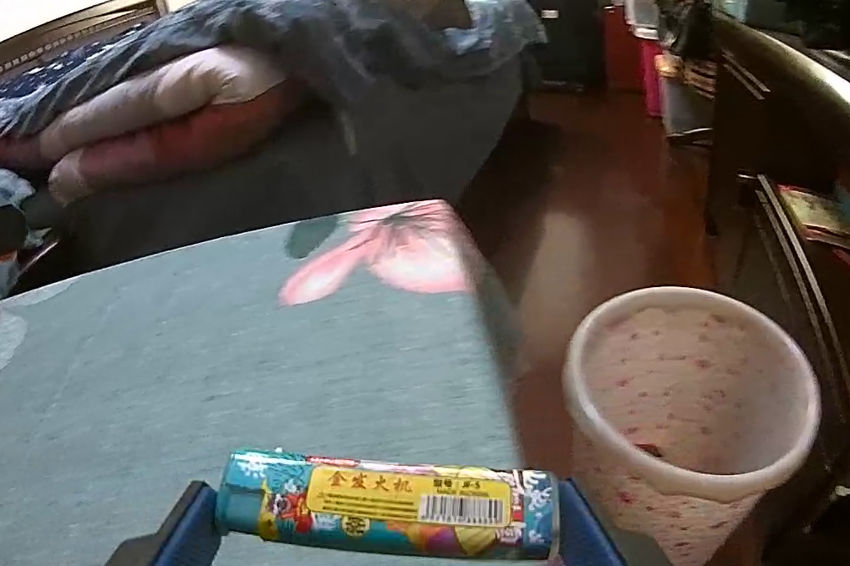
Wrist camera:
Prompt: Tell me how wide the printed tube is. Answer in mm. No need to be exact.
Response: 20 millimeters.

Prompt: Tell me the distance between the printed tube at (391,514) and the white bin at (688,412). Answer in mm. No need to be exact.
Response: 504 millimeters.

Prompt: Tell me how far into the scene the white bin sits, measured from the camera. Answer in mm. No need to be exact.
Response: 489 millimeters.

